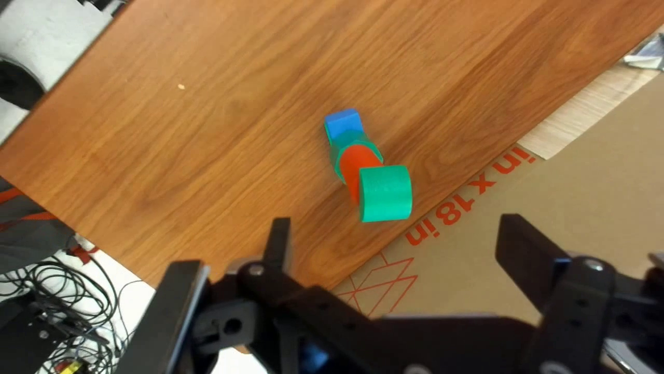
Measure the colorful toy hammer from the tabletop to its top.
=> 6.6 inches
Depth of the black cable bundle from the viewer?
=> 50.4 inches
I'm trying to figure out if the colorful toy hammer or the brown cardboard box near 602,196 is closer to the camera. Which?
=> the colorful toy hammer
